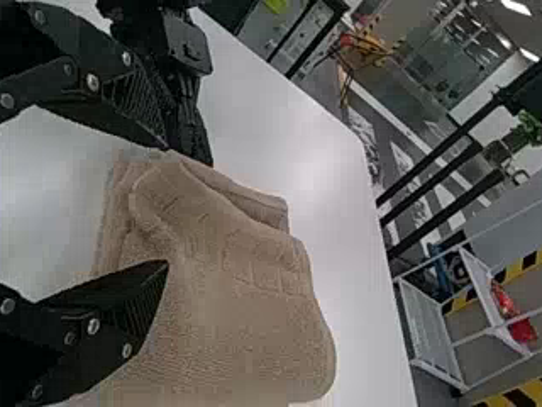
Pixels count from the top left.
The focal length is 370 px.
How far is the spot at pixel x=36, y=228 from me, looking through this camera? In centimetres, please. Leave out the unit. 27.7
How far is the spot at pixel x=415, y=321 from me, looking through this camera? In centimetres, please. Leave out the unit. 195.4
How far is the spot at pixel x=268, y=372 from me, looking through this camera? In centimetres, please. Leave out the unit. 25.3
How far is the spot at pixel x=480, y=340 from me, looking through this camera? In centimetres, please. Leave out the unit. 192.2
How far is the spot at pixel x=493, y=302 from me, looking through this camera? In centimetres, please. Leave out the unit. 169.6
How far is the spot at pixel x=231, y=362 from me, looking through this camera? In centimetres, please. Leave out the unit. 24.2
